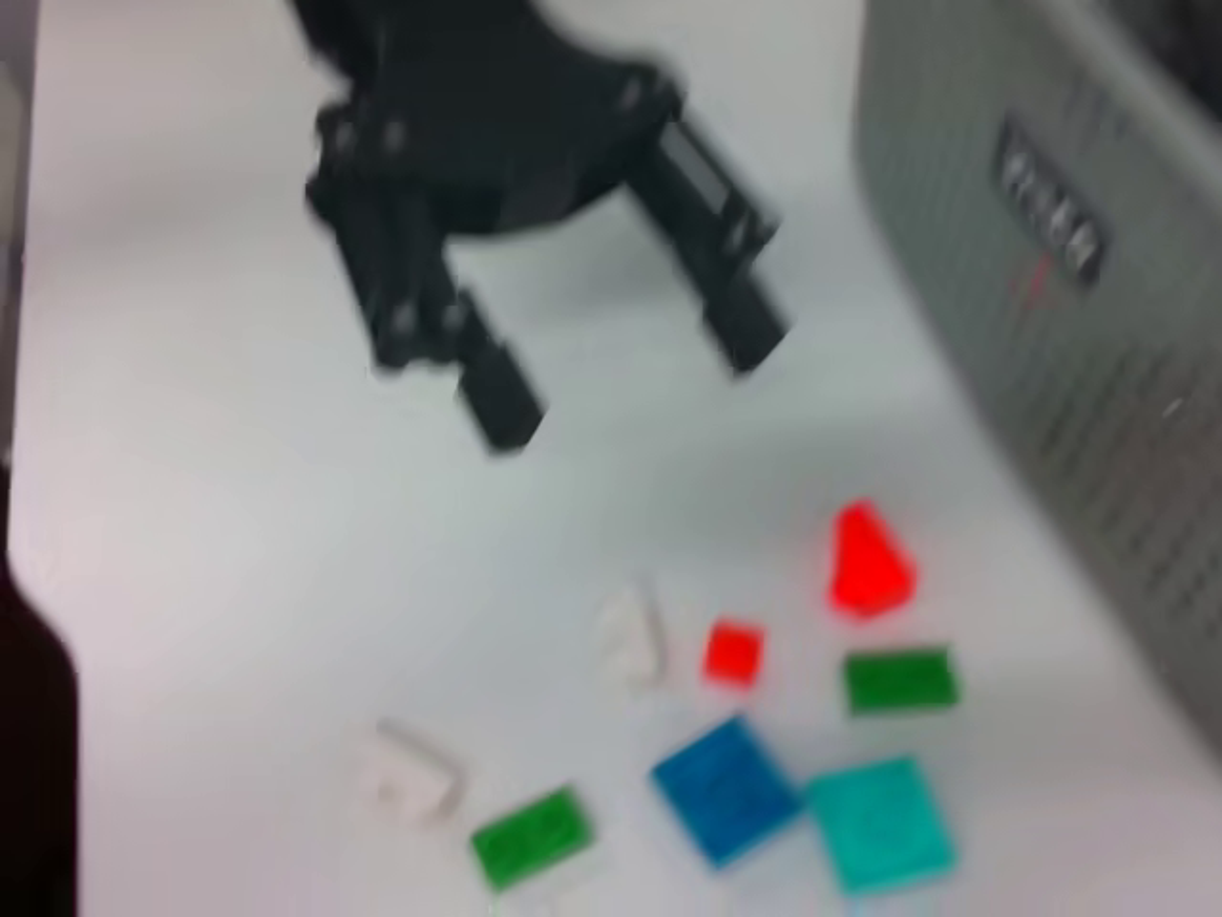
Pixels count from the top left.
[request] What's the physical length of the green block at (545,831)? Reply in plain English.
[reply] Looks like 30 mm.
[request] I'm wondering whether the green block at (545,831) is less wide than 30 mm.
[reply] Yes
[request] Can I get the width of the blue block at (728,791)? Reply in plain English.
[reply] Somewhere near 29 mm.
[request] Tell me the distance between the camera and the green block at (545,831). Reply in plain English.
[reply] 311 mm or so.
